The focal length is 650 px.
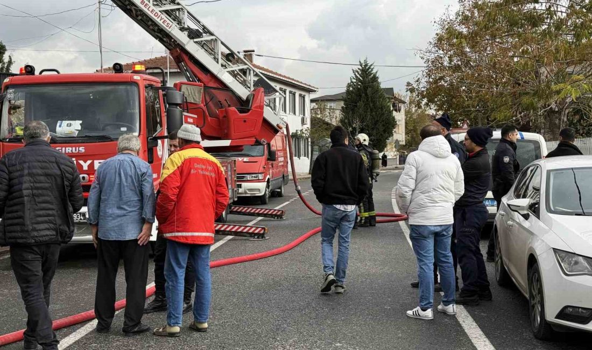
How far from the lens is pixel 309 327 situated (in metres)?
5.75

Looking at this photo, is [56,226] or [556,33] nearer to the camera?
[56,226]

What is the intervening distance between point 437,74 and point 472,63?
155 inches

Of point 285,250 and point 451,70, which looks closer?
point 285,250

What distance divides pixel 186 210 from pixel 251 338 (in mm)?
1194

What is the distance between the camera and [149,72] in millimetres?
12797

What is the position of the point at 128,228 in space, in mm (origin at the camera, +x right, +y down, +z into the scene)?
(-1429, 453, 5539)

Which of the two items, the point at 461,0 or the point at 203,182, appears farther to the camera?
the point at 461,0

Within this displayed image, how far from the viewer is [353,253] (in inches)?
391

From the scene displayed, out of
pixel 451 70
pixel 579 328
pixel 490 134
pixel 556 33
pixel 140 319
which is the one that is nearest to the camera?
pixel 579 328

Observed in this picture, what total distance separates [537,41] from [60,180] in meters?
15.4

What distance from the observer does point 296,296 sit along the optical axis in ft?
22.9

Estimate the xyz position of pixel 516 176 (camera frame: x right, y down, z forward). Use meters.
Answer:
(3.58, 0.02, 10.52)

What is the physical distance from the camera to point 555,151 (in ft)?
30.6

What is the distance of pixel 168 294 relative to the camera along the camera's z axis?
553cm

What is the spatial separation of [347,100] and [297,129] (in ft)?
58.0

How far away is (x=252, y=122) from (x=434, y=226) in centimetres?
784

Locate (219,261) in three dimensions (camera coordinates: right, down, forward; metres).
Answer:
(-1.03, 1.17, 8.73)

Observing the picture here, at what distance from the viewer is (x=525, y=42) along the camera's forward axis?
1767 cm

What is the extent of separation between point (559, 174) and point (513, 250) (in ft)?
2.80

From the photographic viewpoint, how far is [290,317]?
6.07 meters

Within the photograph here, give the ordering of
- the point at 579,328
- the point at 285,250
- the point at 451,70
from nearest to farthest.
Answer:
the point at 579,328 < the point at 285,250 < the point at 451,70

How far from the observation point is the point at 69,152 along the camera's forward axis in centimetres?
868
